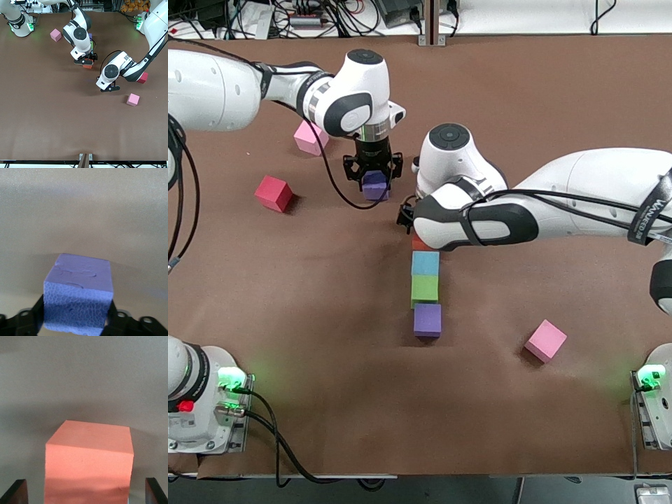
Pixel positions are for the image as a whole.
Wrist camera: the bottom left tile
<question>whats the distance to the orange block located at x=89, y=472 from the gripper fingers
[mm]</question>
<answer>40</answer>
